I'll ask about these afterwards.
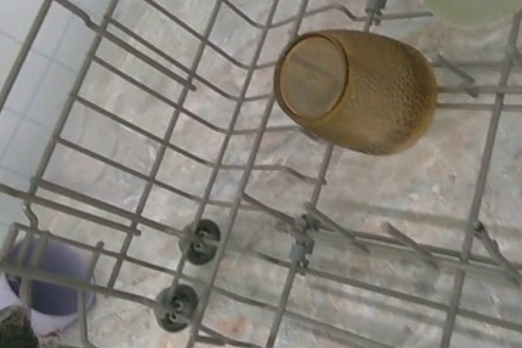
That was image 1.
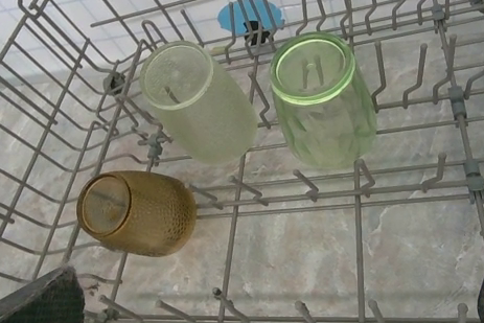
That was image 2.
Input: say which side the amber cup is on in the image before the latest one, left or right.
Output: right
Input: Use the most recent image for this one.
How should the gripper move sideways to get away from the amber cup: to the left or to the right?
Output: right
